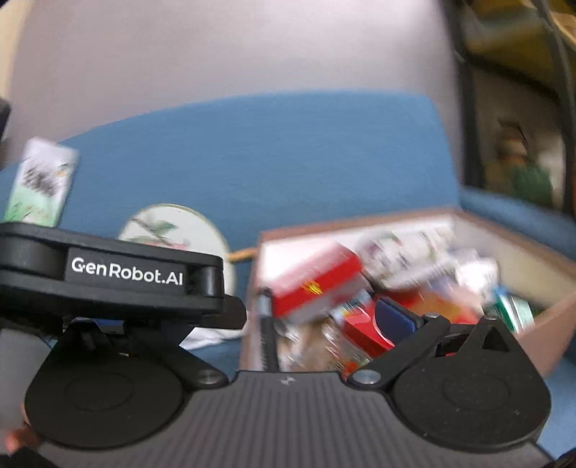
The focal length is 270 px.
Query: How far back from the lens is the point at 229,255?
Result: About 36.6 cm.
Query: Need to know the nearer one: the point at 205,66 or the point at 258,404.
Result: The point at 258,404.
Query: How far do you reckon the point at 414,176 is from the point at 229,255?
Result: About 30.9 cm.
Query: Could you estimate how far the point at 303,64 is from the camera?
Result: About 43.1 cm.
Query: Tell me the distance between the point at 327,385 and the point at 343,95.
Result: About 44.4 cm.
